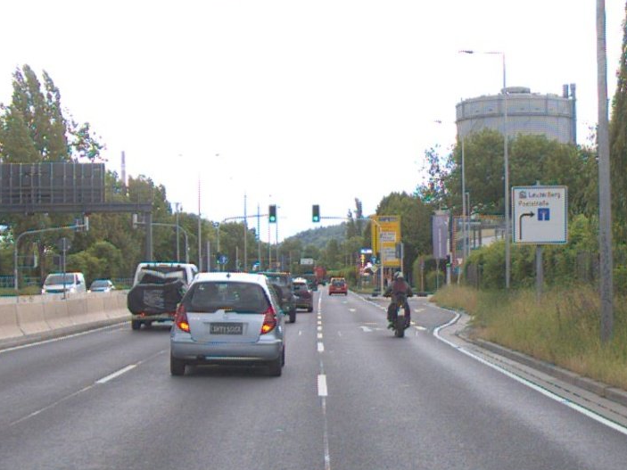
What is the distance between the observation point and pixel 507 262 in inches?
2598

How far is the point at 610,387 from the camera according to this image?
19.0 metres

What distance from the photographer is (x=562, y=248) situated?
5576cm

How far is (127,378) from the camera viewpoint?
22.2 metres

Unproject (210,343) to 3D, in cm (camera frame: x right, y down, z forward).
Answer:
(-155, 156, 2180)

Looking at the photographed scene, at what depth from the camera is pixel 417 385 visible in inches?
833

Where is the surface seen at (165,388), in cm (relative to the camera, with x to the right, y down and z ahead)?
(-208, 207, 2046)

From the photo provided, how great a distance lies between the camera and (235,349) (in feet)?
71.4

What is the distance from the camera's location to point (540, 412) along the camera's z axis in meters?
16.9

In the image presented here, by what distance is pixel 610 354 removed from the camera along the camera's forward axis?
22.0m

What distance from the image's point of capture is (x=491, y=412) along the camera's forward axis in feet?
55.2

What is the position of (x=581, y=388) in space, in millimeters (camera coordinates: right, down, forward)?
(3865, 2109, 20562)
